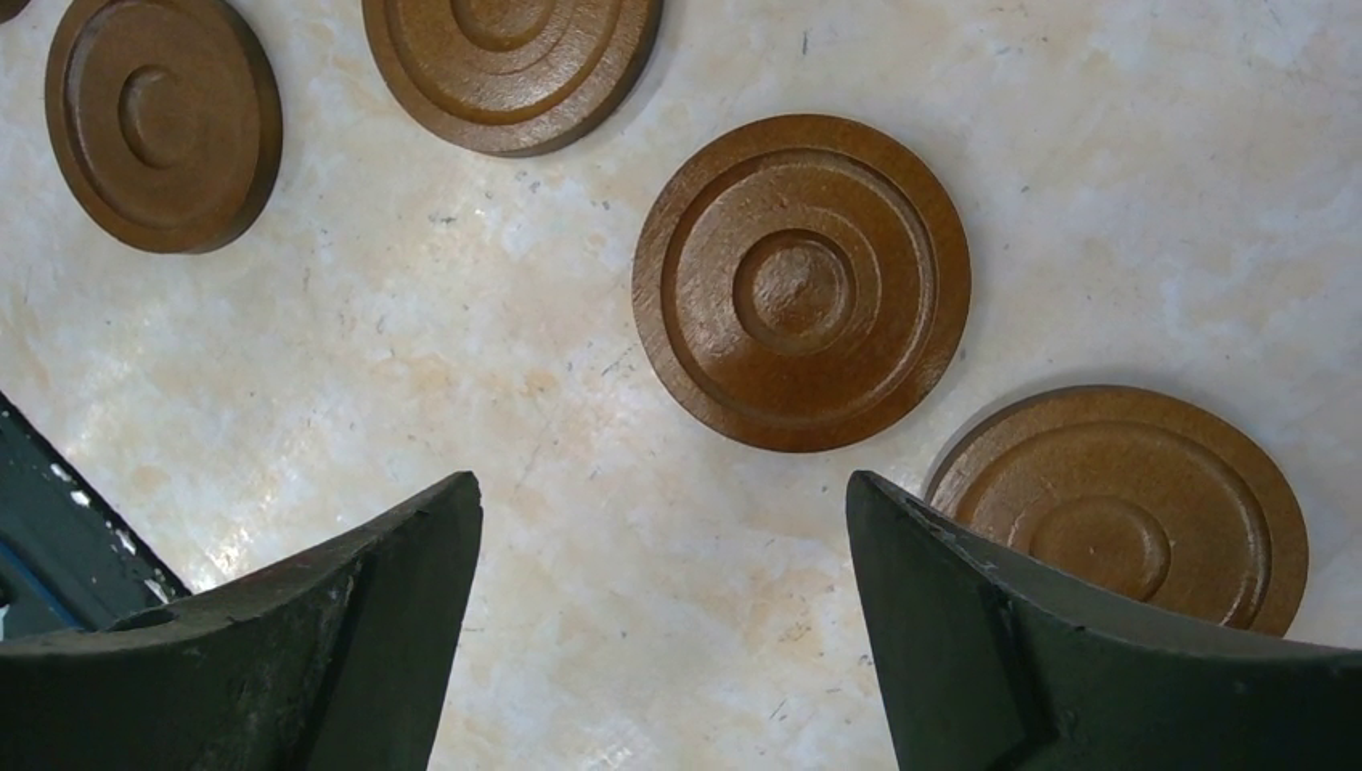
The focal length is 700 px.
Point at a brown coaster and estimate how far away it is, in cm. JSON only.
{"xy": [802, 264], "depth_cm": 23.0}
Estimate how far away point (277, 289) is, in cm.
29.0
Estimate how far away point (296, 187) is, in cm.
27.9
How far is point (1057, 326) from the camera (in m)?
0.219
